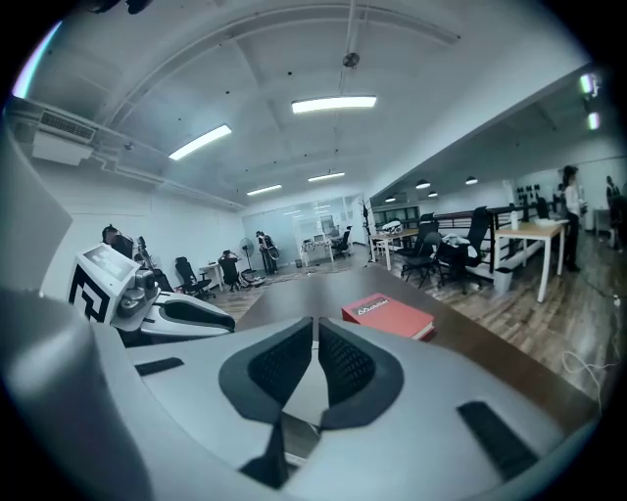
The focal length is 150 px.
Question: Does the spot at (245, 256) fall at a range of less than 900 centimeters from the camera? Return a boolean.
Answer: True

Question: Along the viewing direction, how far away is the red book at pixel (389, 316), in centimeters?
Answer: Close to 37.8 centimeters.

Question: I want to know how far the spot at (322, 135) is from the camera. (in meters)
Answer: Roughly 3.333 meters.

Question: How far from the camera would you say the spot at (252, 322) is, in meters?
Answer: Roughly 0.538 meters from the viewpoint.

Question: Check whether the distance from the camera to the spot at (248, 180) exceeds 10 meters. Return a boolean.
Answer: False

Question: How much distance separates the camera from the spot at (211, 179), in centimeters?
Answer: 393.4 centimeters from the camera.

